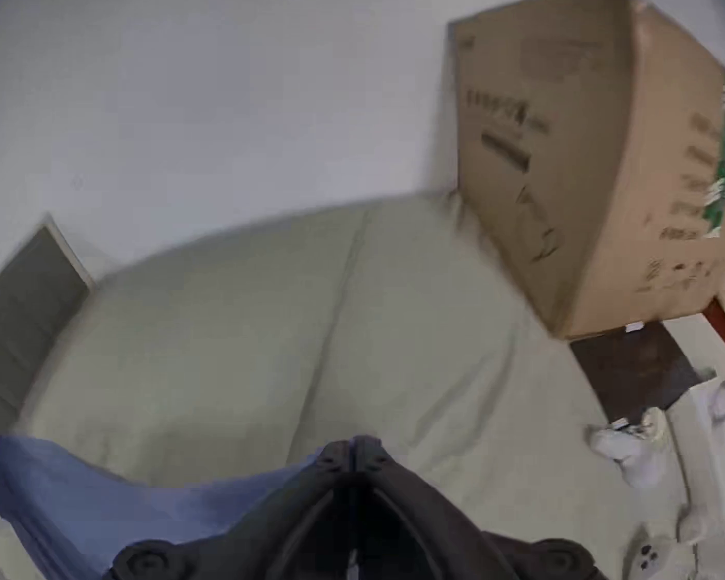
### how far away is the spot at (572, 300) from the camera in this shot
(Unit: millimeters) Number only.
363

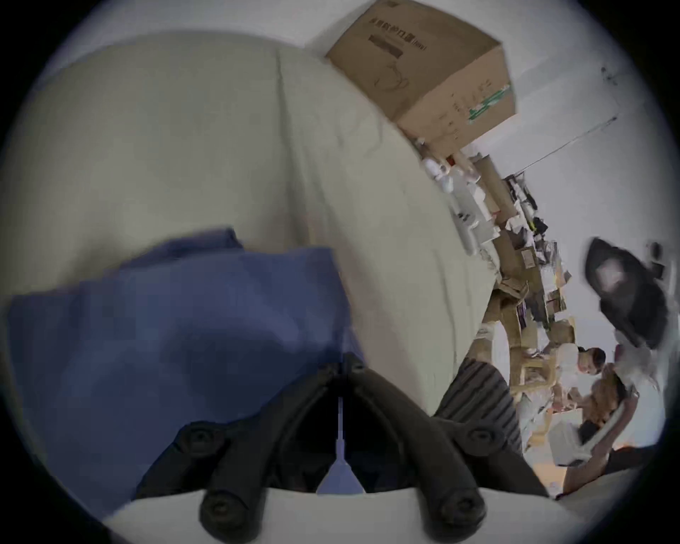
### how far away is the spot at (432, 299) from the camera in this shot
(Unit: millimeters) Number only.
252

